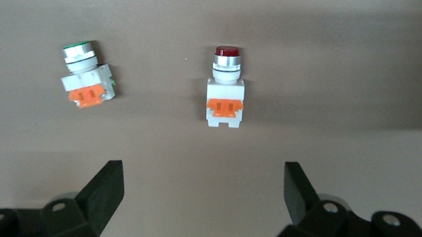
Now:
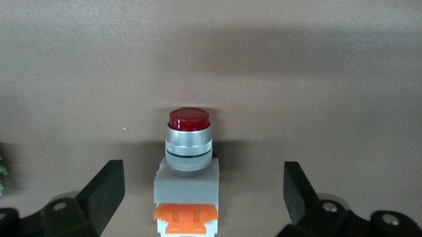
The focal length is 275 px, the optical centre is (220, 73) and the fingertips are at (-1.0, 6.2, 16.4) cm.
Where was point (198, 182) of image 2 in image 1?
[232, 86]
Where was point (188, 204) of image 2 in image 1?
[226, 99]
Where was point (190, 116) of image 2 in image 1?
[228, 48]
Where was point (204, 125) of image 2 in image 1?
[236, 54]
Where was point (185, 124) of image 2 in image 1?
[226, 52]
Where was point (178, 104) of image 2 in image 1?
[220, 44]
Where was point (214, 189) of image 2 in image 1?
[241, 91]
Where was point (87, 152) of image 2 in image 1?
[163, 72]
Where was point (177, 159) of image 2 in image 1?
[220, 72]
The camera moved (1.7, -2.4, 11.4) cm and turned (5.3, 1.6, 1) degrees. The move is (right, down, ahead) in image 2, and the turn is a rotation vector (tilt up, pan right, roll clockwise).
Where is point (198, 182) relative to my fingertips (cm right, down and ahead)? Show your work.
Match in image 1: (232, 86)
Lens distortion: small
Corrected for the turn = (232, 86) rotated by (-5.3, -1.6, -1) degrees = (225, 112)
Shift in y = 112 - 182 = -70 px
Pixels from centre = 112 - 73 = 39 px
Depth = (focal length * move down - pixels from centre * move ahead) / shift = (275 * (-2.4) - 39 * 11.4) / (-70) = (-660 - 444.6) / (-70) = -1104.6 / (-70) = 15.8 cm
Right of the camera = (x - centre x) * depth / focal length = (198 - 220) * 15.8 / 275 = -1.3 cm
Down from the camera = (y - centre y) * depth / focal length = (182 - 73) * 15.8 / 275 = 6.3 cm
Offset = (right, down, depth) - fingertips = (-1.3, 6.3, 15.8) - (-1.0, 6.2, 16.4) = (-0.3, 0.1, -0.6) cm
Would the fingertips close on that exact spot? yes
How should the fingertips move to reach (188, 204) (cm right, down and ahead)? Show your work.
Match in image 1: (226, 99)
Lens distortion: small
Corrected for the turn = (226, 99) rotated by (-5.3, -1.6, -1) degrees = (219, 125)
Shift in y = 125 - 204 = -79 px
Pixels from centre = 125 - 73 = 52 px
Depth = (focal length * move down - pixels from centre * move ahead) / shift = (275 * (-2.4) - 52 * 11.4) / (-79) = (-660 - 592.8) / (-79) = -1252.8 / (-79) = 15.9 cm
Right of the camera = (x - centre x) * depth / focal length = (188 - 220) * 15.9 / 275 = -1.9 cm
Down from the camera = (y - centre y) * depth / focal length = (204 - 73) * 15.9 / 275 = 7.6 cm
Offset = (right, down, depth) - fingertips = (-1.9, 7.6, 15.9) - (-1.0, 6.2, 16.4) = (-0.9, 1.4, -0.5) cm
Would the fingertips close on that exact spot? maybe
